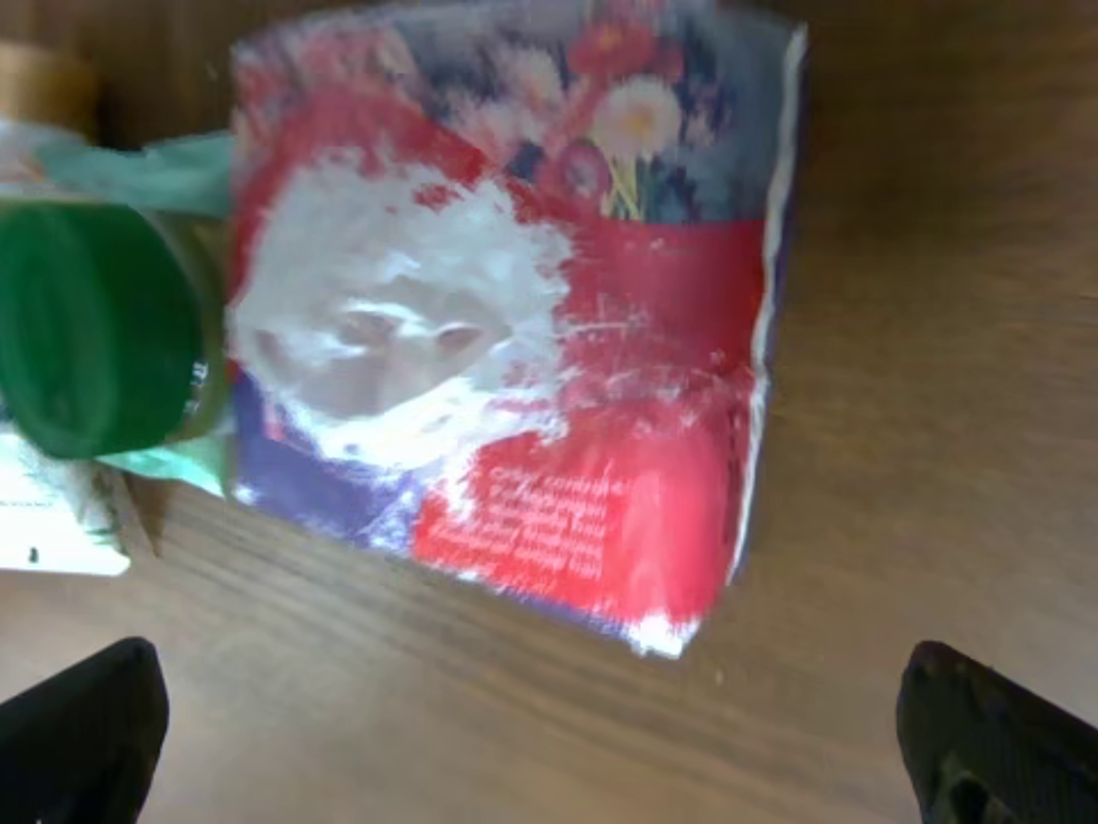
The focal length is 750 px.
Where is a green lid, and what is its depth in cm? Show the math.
Position in the image: (90, 305)
Edges: (93, 204), (93, 456)
Size in the image = 456 - 204 = 252 px
True size ≈ 6.1 cm
Depth = focal length · true size / size in the image = 750 · 6.1 / 252 = 18.2 cm
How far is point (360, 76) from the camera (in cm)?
14.7
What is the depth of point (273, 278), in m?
0.152
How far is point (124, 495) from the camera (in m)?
0.339
